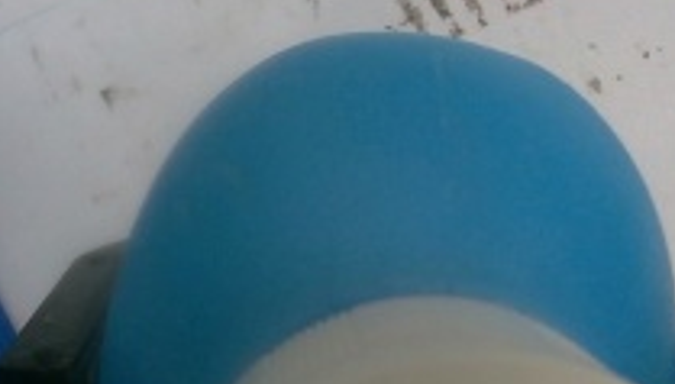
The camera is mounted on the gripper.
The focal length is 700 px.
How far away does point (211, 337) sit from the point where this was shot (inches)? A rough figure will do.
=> about 3 inches
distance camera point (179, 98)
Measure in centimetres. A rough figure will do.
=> about 28 centimetres
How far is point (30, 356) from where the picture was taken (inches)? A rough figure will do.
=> about 3 inches
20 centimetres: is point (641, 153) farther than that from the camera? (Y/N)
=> Y
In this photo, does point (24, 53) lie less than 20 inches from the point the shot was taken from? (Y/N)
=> Y
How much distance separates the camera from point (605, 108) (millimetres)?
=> about 297 millimetres
